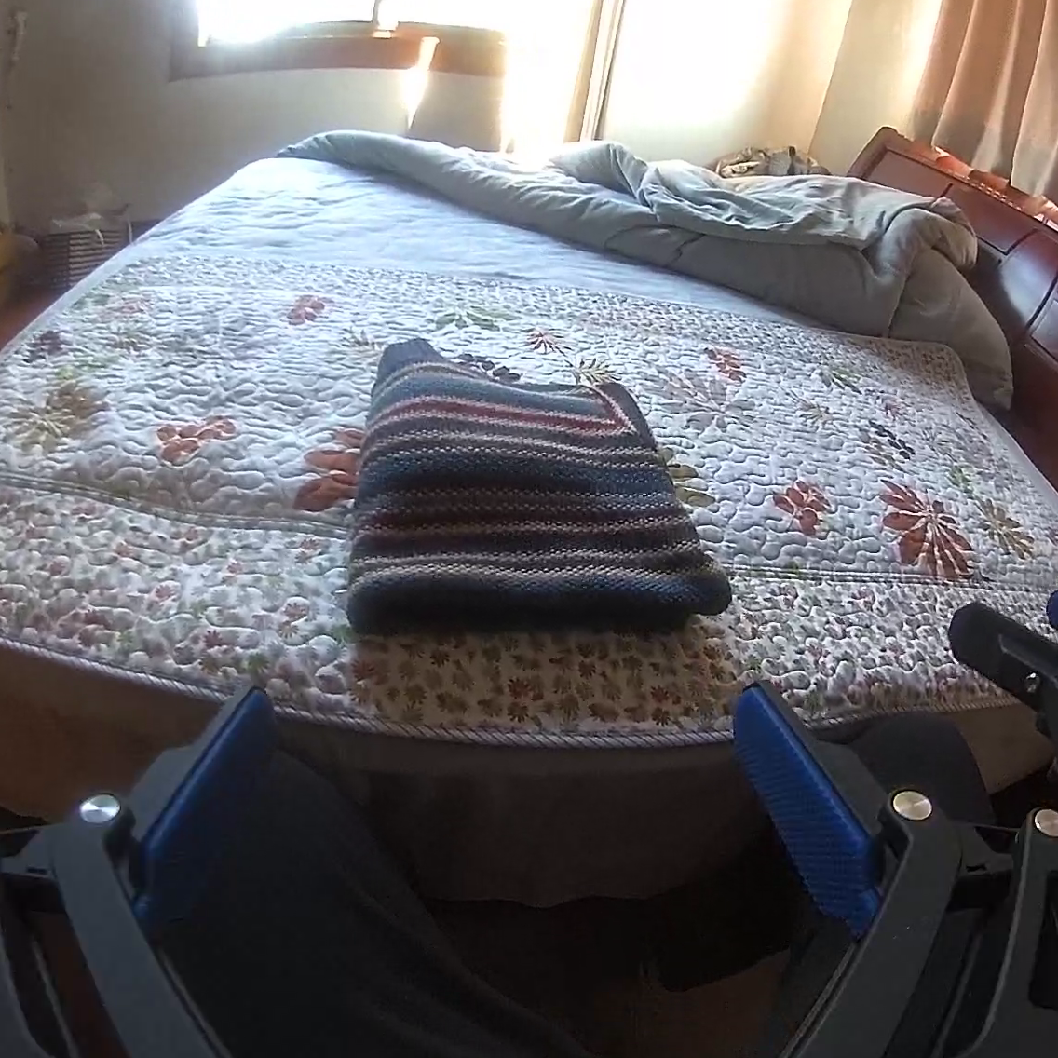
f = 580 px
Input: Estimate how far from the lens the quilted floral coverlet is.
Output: Roughly 41.0 cm.
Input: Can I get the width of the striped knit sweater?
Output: Roughly 23.9 cm.
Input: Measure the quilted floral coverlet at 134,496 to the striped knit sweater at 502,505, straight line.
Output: Roughly 31.2 cm.
